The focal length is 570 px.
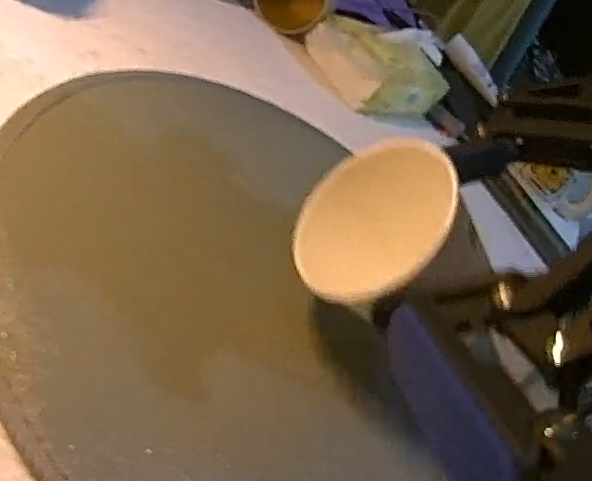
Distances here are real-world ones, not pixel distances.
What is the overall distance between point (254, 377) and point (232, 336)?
0.74 inches

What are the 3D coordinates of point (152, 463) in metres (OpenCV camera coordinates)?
(-0.041, 0.071, 0.164)

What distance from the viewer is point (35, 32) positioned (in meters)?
0.272

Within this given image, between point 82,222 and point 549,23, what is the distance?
6.379 ft

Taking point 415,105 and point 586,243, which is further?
point 415,105

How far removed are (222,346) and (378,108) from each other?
0.319 meters

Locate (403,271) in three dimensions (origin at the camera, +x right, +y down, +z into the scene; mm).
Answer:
(40, 12, 207)

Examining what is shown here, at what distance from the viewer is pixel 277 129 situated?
0.360 metres

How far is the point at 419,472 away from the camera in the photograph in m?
0.238

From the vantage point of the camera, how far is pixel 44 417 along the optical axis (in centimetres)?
14.9

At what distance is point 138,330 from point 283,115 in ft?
0.731

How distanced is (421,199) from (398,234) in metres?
0.017

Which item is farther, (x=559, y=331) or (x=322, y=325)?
(x=322, y=325)

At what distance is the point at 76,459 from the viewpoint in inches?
5.82

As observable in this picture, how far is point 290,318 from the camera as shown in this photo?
0.820 ft

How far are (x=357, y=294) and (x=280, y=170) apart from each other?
5.23 inches

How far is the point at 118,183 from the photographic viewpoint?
0.770 ft

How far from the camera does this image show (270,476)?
189 mm

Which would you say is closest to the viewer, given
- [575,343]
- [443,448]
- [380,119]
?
[443,448]

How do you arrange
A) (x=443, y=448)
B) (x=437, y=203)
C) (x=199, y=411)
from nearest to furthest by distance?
(x=443, y=448)
(x=199, y=411)
(x=437, y=203)

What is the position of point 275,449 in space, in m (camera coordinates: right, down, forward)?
(-0.005, 0.077, 0.198)

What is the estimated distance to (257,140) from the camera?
333 millimetres

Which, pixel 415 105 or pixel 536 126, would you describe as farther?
pixel 415 105
